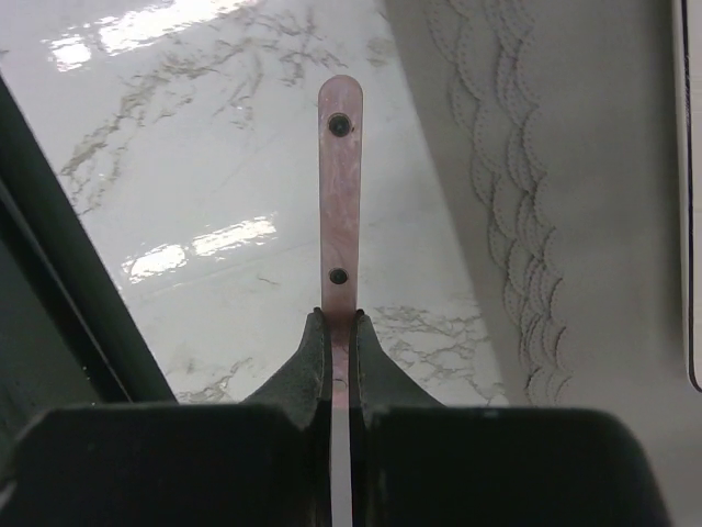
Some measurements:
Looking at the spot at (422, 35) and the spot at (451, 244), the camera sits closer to the spot at (422, 35).
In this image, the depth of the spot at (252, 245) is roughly nine inches.
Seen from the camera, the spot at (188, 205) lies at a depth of nine inches.
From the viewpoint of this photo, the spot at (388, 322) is ten inches away.
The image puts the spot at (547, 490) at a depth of one inch.
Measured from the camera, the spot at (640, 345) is ten inches away.
